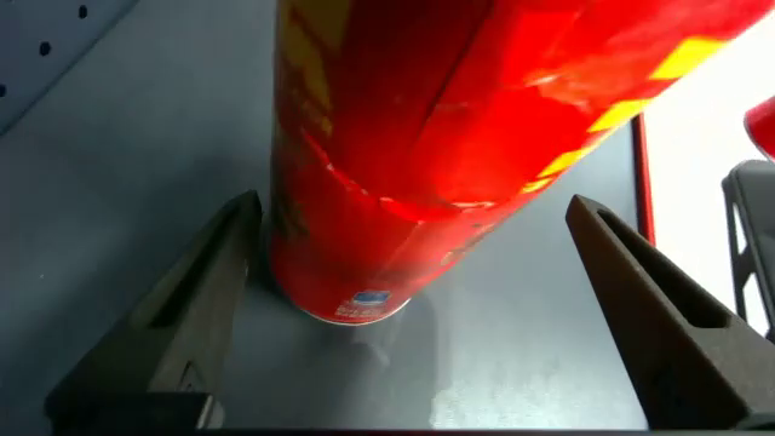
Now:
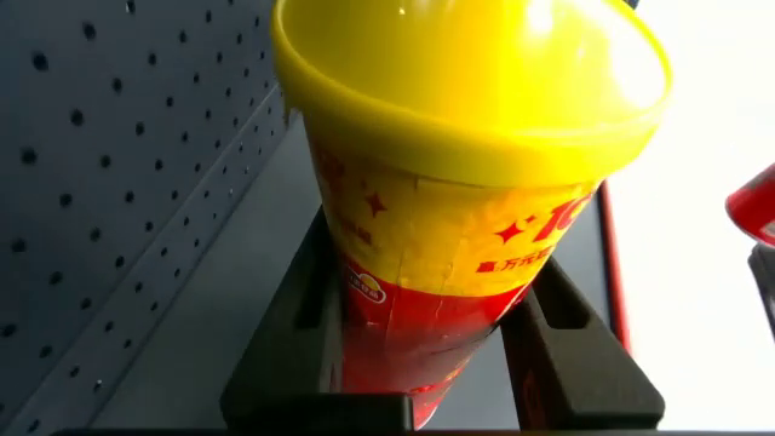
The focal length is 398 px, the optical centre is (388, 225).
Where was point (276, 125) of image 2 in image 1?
out of view
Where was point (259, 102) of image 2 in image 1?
out of view
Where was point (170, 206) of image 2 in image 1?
out of view
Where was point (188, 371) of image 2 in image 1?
[63, 196]
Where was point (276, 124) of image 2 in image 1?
out of view
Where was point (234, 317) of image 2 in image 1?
[145, 130]
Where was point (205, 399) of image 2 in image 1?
[92, 238]
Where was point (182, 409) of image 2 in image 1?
[51, 251]
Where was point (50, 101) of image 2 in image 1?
out of view
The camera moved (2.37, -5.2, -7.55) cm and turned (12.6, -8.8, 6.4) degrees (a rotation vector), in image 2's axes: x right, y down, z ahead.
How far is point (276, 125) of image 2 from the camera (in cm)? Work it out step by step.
Match in image 1: out of view, so can't triangulate
Depth by eye ≈ 36.6 cm
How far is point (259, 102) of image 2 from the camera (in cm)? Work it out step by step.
Match in image 1: out of view, so can't triangulate
Depth by eye ≈ 32.7 cm
